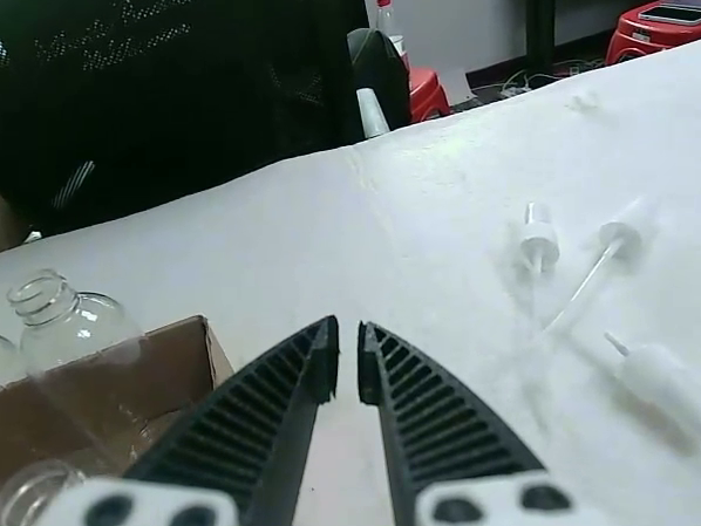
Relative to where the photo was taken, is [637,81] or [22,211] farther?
[22,211]

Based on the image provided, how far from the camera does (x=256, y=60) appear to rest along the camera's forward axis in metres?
0.511

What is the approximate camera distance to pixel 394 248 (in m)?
0.338

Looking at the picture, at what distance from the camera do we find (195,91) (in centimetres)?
51.5

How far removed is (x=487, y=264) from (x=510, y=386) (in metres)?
0.086

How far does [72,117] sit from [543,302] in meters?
0.455

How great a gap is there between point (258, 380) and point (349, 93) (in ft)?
1.707

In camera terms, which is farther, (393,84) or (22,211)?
(393,84)

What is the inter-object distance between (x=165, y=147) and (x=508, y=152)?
0.347m

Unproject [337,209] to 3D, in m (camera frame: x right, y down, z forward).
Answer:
(-0.010, -0.039, 0.386)

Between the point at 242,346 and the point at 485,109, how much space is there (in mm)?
299

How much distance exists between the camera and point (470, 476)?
0.271 ft

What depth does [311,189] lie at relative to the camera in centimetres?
41.5

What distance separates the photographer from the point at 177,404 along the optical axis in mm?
260

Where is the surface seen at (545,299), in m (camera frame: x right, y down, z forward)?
(0.105, 0.019, 0.280)

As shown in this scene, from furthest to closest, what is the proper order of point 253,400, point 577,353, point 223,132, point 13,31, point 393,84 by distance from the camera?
point 393,84
point 223,132
point 13,31
point 577,353
point 253,400

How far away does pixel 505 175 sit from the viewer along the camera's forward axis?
0.375 m

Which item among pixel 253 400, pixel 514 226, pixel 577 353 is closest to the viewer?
pixel 253 400

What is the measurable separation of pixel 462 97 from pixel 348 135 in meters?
1.401

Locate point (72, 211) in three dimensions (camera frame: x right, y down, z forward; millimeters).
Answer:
(-300, -56, 582)

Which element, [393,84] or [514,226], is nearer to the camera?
[514,226]

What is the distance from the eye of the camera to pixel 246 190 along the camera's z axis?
433mm

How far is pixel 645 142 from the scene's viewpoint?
1.217 feet
